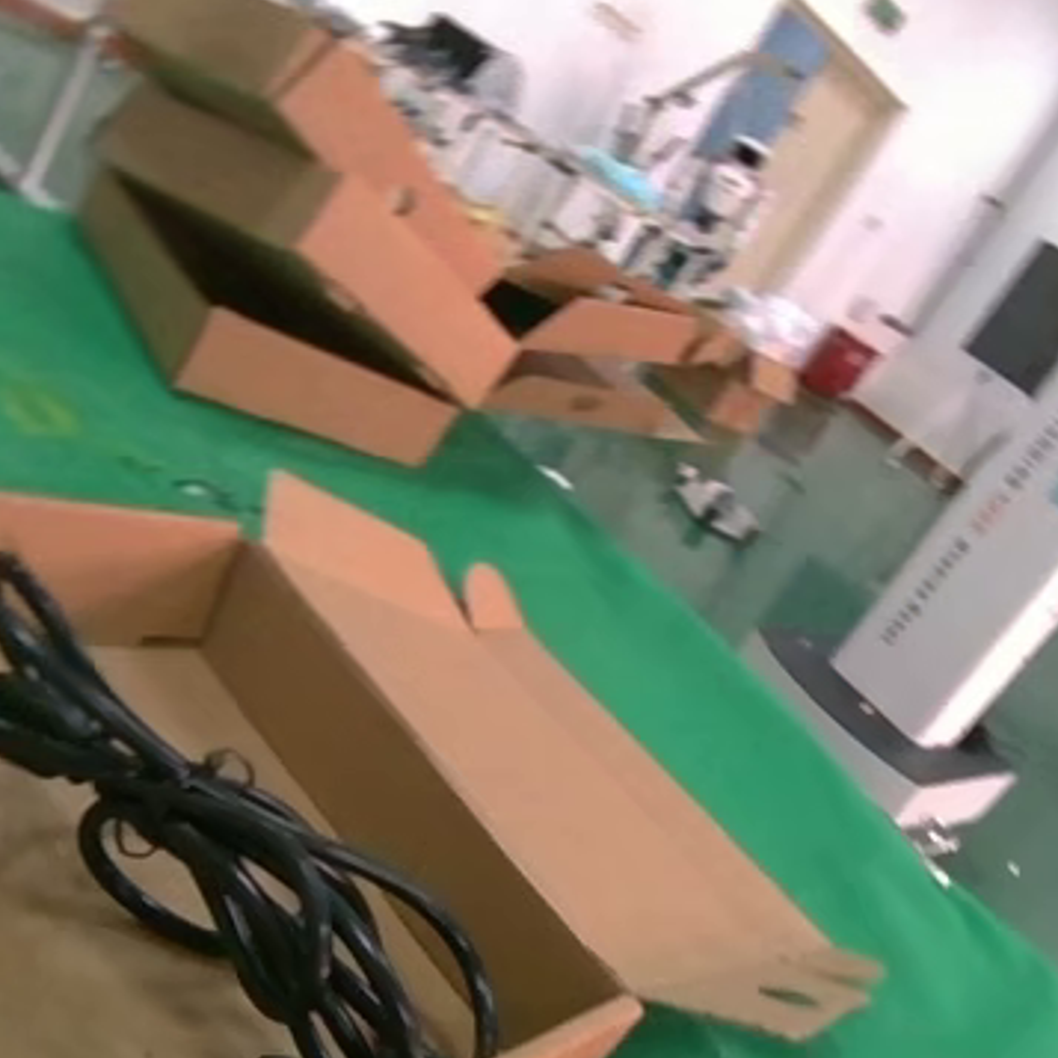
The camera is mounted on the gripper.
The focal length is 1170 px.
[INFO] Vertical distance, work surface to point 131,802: 4.9 centimeters.
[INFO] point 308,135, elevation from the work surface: 16.2 centimeters.
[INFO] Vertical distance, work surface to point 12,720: 4.6 centimeters.
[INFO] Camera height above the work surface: 27.1 centimeters.
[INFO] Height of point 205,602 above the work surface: 2.1 centimeters.
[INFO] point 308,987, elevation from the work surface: 5.0 centimeters.
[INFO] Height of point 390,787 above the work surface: 2.9 centimeters.
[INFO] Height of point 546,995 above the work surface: 2.8 centimeters.
